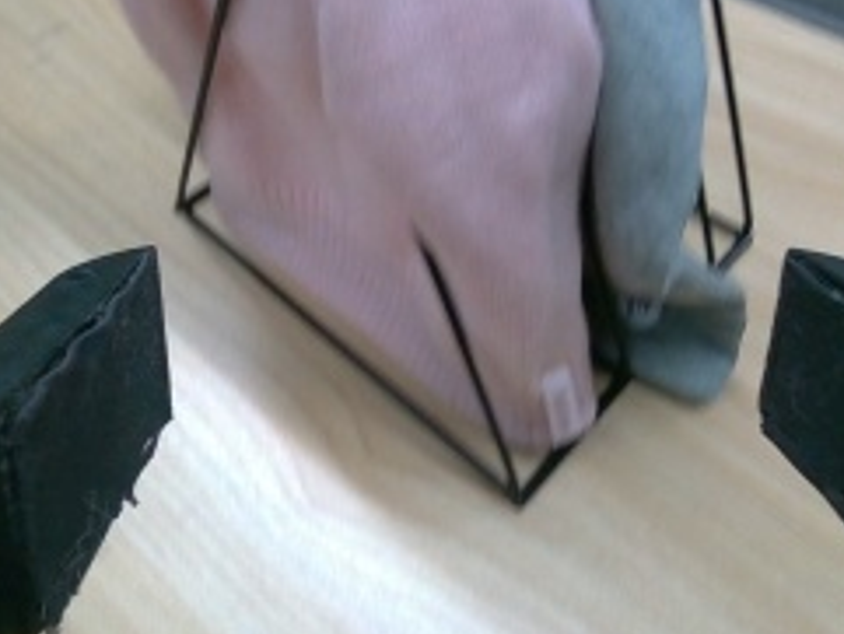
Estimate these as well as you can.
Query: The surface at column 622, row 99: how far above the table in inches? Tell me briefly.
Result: Its height is 4.9 in.
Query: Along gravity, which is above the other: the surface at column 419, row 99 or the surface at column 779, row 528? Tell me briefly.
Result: The surface at column 419, row 99 is higher.
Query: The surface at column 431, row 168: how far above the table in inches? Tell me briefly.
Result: It's 4.8 in up.
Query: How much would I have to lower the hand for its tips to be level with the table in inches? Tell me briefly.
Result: I'd estimate 6.3 in.
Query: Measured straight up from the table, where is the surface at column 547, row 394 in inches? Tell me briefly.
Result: Its height is 1.5 in.
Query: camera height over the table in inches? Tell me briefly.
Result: It's 9.8 in up.
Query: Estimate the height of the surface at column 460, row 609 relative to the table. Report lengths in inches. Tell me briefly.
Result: Its height is 0.0 in.
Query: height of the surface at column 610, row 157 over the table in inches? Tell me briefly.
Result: It's 4.4 in up.
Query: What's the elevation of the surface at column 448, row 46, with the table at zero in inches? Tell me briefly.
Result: It's 5.9 in up.
